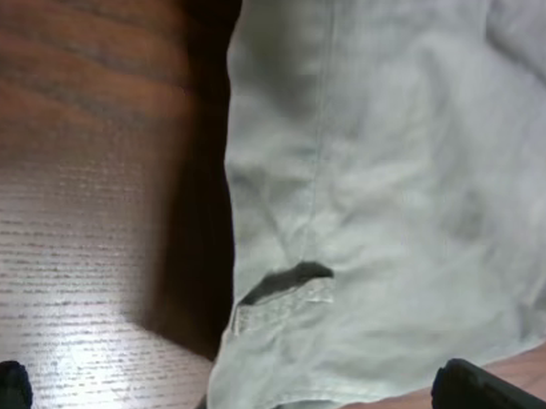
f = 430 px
**Determine the axial distance between the fingertips and the wrinkled cloth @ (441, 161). In meters, please. Just the number.**
0.171

**Horizontal alignment with the wrinkled cloth requires moving which way, left or right?**
right

